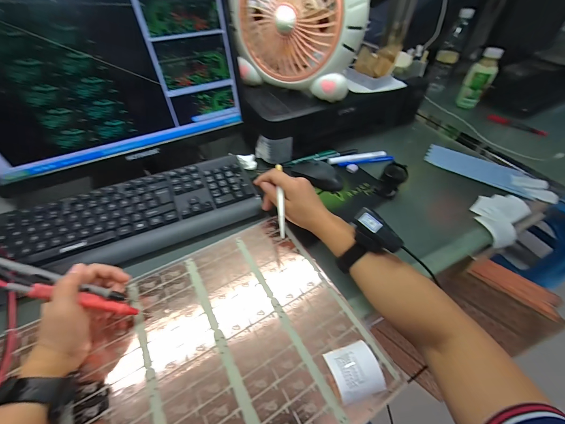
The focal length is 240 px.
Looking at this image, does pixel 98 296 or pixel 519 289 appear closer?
pixel 98 296

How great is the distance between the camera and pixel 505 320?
66.6cm

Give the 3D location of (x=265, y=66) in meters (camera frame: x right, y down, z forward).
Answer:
(-0.035, -0.299, 0.501)

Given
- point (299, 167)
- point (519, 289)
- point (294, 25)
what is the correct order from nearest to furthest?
point (294, 25)
point (299, 167)
point (519, 289)

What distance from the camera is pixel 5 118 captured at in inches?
22.44

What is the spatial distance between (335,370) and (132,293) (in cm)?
29.6

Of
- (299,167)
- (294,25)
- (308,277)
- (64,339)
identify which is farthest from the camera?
(299,167)

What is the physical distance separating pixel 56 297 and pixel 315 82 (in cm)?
51.8

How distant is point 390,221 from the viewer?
628 mm

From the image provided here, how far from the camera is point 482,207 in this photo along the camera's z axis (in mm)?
482

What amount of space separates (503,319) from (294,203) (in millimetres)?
724

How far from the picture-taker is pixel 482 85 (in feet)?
2.409

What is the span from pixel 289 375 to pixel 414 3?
3.148 ft

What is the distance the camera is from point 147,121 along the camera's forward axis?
0.932 meters

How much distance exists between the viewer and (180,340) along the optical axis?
1.032 feet

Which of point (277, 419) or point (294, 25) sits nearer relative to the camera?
point (277, 419)

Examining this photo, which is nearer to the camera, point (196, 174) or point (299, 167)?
point (196, 174)

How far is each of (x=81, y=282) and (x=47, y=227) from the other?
0.176 metres

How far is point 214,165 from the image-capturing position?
0.494m

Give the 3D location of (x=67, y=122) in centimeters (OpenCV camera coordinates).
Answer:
(-34.4, -14.3, 39.1)

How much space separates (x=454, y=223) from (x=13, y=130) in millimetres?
1023

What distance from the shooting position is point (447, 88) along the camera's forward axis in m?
1.172

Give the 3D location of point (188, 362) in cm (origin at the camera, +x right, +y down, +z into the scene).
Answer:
(-11.5, 18.4, 29.8)
